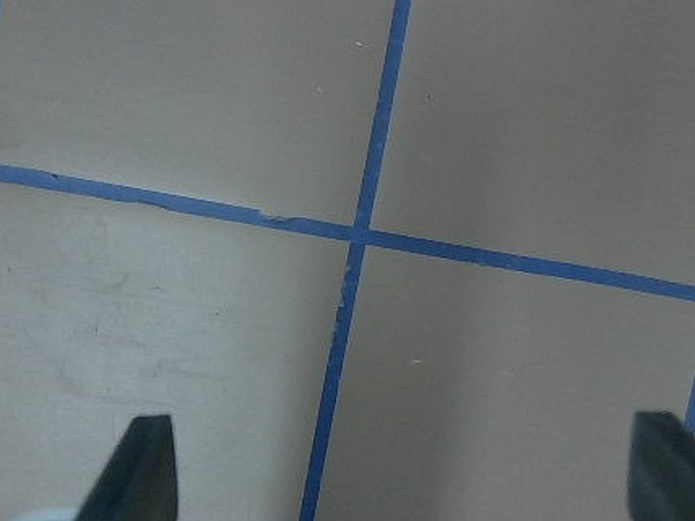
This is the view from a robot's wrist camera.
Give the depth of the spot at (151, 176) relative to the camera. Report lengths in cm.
46.1
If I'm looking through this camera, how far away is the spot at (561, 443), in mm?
500
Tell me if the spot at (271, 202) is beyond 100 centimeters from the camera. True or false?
false
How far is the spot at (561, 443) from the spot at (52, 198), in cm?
35.7
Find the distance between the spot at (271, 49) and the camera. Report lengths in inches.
17.9
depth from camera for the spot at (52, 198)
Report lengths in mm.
459
